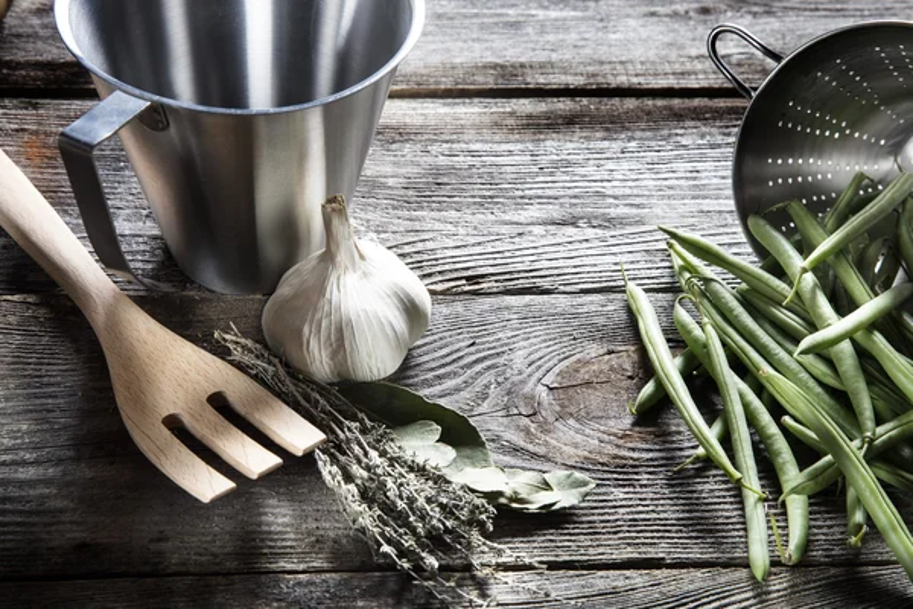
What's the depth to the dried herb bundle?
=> 522mm
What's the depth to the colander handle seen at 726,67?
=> 610mm
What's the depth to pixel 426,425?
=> 549mm
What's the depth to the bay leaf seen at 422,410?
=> 553mm
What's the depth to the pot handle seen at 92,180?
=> 527mm
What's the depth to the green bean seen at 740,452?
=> 547mm
